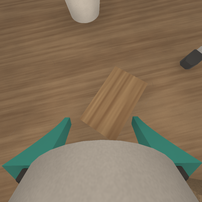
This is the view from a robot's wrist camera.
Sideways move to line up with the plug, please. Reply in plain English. My estimate is 11.4 centimetres to the right.
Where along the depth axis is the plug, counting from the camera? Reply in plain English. It's 11.5 centimetres away.
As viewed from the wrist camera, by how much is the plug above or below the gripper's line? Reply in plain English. You need 5.7 centimetres up.
